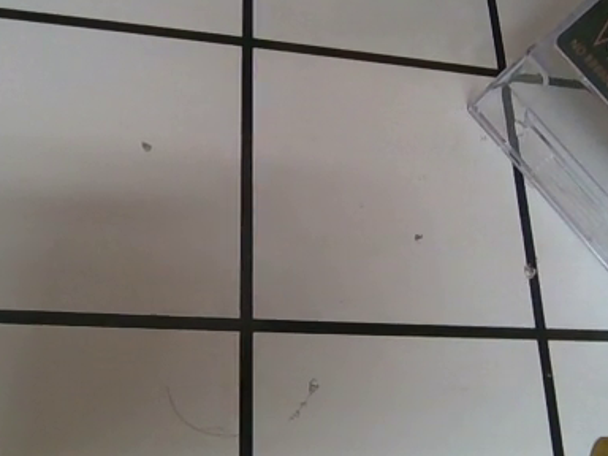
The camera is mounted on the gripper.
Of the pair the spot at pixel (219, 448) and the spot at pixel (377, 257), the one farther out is the spot at pixel (377, 257).
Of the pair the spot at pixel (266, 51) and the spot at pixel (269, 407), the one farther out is the spot at pixel (266, 51).
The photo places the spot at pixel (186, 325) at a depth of 18.2 cm.
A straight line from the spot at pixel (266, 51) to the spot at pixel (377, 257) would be 8.2 cm long.
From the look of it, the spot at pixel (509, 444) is 19.6 cm from the camera.
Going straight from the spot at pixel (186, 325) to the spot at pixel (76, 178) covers 5.6 cm.
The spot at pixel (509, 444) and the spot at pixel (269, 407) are 7.6 cm apart.
